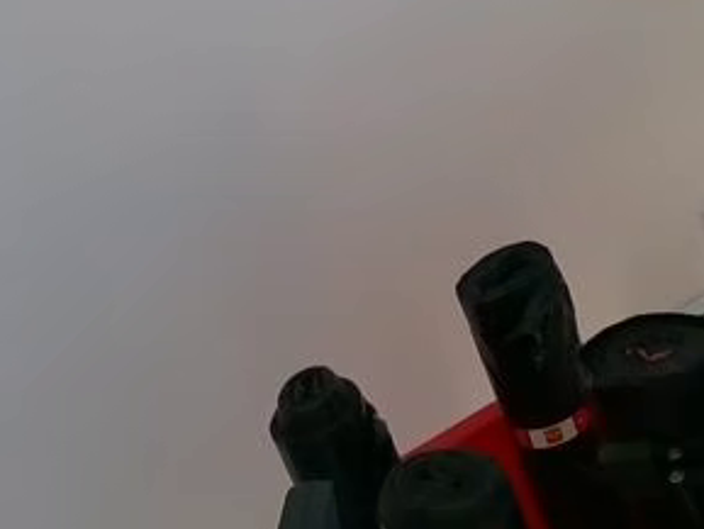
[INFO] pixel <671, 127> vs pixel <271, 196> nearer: pixel <271, 196>
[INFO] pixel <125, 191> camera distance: 0.487 m
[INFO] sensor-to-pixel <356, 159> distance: 0.526 m
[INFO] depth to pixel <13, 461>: 0.500 m
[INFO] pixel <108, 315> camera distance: 0.499 m
